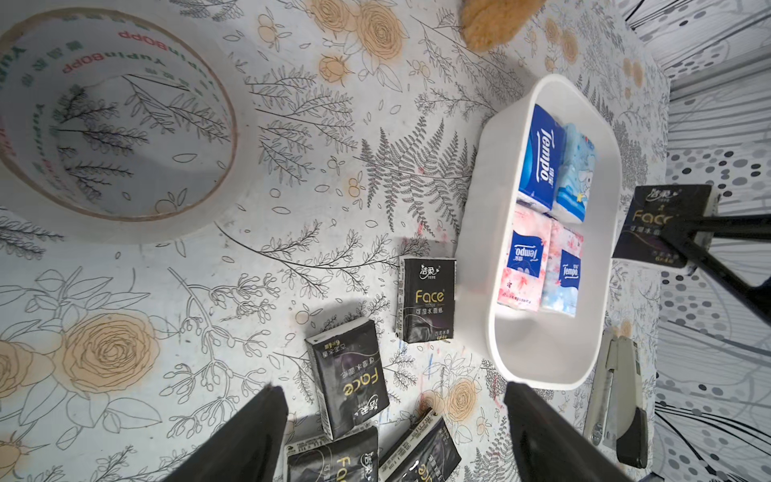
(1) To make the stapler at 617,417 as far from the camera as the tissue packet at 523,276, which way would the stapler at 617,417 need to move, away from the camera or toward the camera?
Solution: toward the camera
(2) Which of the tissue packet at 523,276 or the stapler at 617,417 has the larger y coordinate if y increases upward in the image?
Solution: the tissue packet
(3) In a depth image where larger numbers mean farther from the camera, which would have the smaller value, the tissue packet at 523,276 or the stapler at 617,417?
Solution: the tissue packet
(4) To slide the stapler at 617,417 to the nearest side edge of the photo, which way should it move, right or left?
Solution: right
